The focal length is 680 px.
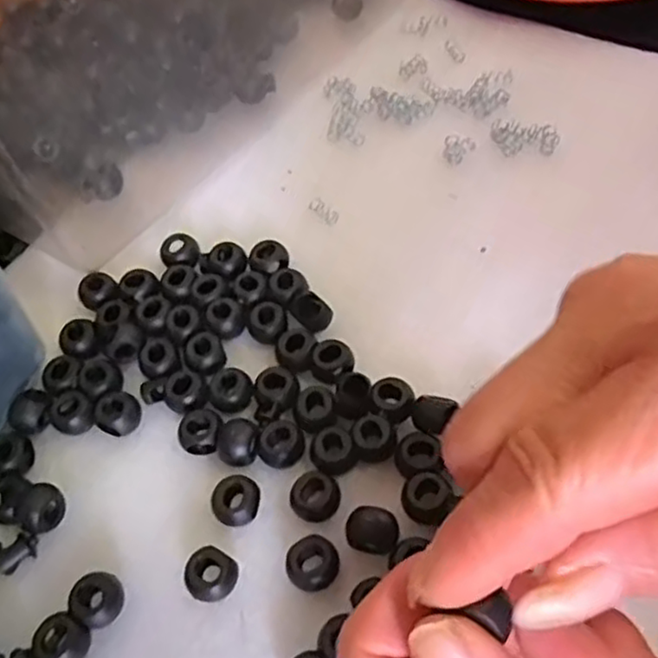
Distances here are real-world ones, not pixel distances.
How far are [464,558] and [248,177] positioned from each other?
28.2 cm

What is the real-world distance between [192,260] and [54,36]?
7.62 inches

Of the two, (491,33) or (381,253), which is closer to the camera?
(381,253)

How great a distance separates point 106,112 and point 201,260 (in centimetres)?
13.2

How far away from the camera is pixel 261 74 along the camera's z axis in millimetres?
413

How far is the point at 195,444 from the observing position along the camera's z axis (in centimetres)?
27.8

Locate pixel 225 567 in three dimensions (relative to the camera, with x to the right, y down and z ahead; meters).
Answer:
(-0.038, 0.088, 0.250)

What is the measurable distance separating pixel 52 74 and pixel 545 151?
292mm

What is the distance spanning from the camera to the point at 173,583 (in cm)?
26.0

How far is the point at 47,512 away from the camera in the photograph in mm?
271

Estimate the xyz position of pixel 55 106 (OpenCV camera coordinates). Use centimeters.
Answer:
(-16.1, -13.2, 40.2)

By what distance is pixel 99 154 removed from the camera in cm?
38.7

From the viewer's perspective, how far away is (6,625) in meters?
0.257

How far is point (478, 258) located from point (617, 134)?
4.82 inches

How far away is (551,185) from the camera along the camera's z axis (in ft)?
1.171

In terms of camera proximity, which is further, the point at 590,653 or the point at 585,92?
the point at 585,92

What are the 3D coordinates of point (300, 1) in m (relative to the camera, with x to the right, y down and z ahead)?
(-0.019, -0.226, 0.470)

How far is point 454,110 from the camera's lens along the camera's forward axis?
1.291 ft

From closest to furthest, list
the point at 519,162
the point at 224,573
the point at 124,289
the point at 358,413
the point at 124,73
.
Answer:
the point at 224,573
the point at 358,413
the point at 124,289
the point at 519,162
the point at 124,73

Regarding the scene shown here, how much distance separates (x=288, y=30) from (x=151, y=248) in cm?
18.9

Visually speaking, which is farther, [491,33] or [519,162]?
[491,33]

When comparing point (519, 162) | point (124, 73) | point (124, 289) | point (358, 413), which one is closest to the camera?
point (358, 413)

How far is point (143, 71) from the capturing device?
412 millimetres
